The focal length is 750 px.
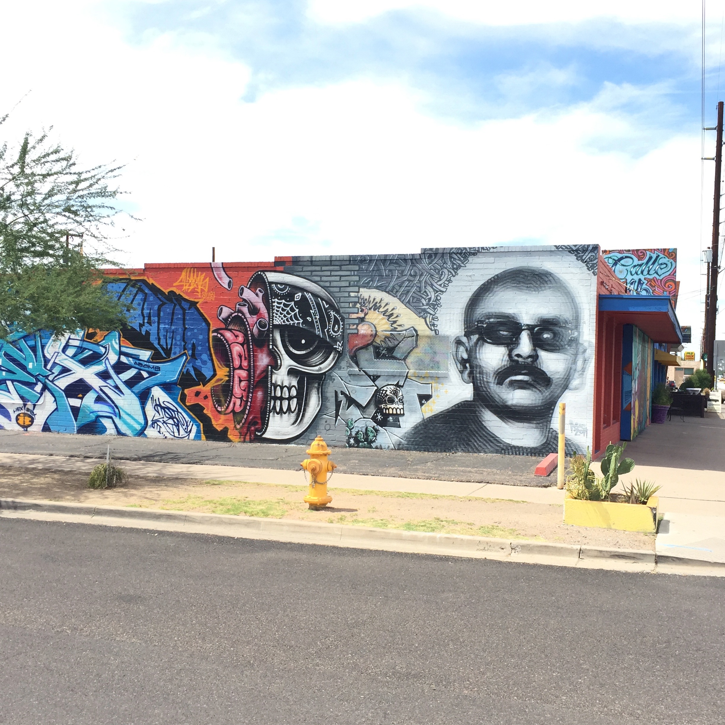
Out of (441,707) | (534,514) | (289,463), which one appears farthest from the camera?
(289,463)

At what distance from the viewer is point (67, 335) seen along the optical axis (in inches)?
690

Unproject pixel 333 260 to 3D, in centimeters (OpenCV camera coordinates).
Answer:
(-60, -215, 1587)

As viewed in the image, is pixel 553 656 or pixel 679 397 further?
pixel 679 397

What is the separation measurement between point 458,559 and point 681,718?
3588 millimetres

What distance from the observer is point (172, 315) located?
55.2 ft

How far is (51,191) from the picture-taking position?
40.8ft

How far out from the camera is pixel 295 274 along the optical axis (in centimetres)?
1608

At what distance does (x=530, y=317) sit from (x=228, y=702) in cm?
1137

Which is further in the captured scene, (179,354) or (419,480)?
(179,354)

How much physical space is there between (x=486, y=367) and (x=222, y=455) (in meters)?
5.48

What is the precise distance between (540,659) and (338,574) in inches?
97.9

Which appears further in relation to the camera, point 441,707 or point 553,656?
point 553,656

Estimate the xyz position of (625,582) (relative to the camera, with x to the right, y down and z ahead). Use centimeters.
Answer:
(247, 207, 704)

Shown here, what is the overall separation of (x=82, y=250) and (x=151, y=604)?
8.42m

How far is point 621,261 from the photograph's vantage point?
30641mm

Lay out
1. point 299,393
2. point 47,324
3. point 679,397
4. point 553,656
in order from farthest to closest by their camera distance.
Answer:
point 679,397 > point 299,393 > point 47,324 > point 553,656

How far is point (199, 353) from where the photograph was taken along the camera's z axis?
16.7 metres

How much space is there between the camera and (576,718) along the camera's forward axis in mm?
4230

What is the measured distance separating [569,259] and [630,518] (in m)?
6.90

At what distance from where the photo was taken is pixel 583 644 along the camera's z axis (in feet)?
17.8

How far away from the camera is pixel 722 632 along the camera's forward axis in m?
5.71

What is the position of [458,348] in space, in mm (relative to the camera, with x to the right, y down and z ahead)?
(1918, -277, 15078)
